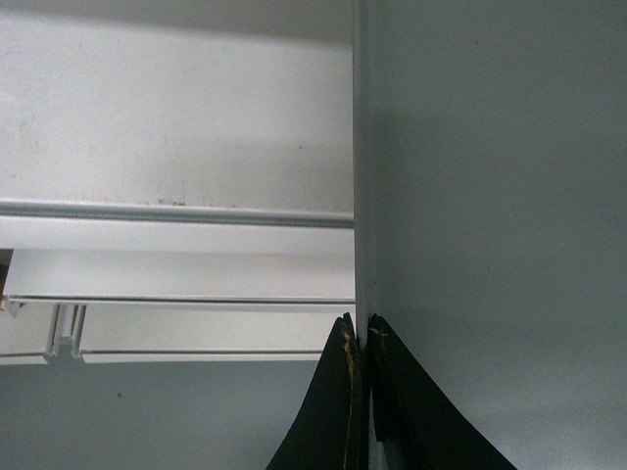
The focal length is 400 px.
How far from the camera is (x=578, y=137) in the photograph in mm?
129

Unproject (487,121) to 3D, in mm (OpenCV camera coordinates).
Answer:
(52, -38, 125)

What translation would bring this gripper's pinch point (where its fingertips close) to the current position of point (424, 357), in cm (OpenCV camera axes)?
(1.7, 0.7, 0.1)

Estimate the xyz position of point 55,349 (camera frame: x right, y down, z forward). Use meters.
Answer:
(-0.465, 0.186, 0.686)

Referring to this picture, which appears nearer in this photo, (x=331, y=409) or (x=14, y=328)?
(x=331, y=409)

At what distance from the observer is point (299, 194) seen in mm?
236

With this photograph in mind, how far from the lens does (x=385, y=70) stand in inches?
4.77

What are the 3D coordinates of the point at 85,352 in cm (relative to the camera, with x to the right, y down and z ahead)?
(-42.1, 19.5, 70.1)

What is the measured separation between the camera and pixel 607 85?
0.134 meters

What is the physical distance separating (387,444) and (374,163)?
2.86 inches

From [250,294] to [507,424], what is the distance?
440 millimetres

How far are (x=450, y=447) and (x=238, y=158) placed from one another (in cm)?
20.8

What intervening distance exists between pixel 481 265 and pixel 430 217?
0.066 ft

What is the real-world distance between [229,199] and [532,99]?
0.160 m

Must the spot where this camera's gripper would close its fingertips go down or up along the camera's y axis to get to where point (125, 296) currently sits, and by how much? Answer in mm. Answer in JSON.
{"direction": "down", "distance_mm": 48}

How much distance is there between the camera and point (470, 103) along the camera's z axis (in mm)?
124

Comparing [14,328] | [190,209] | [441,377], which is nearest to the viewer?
[441,377]

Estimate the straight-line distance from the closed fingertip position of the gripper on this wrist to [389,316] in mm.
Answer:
9

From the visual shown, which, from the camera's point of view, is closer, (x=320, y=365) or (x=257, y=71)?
(x=320, y=365)

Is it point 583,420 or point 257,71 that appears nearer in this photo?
point 583,420

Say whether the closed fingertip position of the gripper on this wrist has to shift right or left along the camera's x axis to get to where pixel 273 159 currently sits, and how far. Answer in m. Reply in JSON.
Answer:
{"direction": "left", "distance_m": 0.038}

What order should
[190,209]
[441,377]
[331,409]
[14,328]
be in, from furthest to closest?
[14,328] → [190,209] → [441,377] → [331,409]

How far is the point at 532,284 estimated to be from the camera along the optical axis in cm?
11.6

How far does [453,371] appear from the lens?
0.103m

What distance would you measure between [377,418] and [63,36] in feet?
0.959

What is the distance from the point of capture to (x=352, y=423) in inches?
2.75

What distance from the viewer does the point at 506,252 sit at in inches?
4.58
